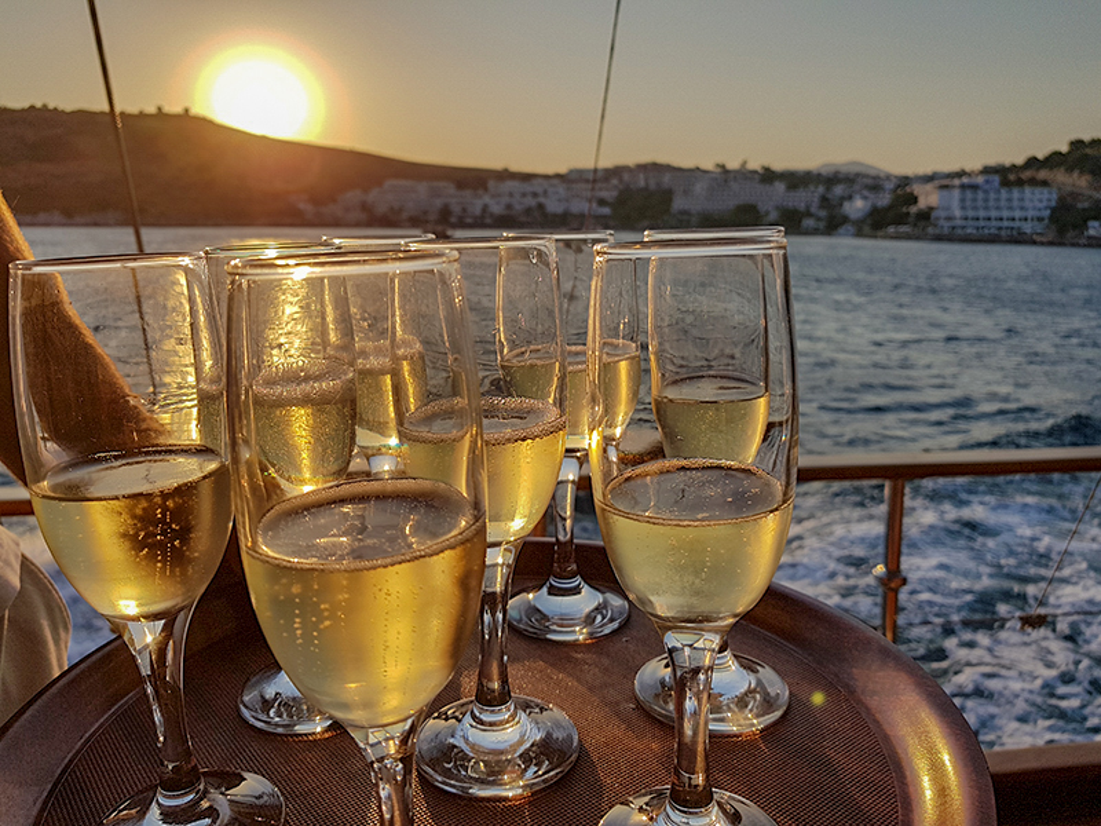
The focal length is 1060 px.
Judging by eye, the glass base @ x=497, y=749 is 33.9 cm from the camera.
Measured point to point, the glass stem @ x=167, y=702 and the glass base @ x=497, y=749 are 10.2 cm apart.
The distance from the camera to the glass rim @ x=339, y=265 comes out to 23.0 cm.
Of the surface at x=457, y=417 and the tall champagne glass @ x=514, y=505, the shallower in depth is the surface at x=457, y=417.
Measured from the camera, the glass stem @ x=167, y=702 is 31.4 cm away.
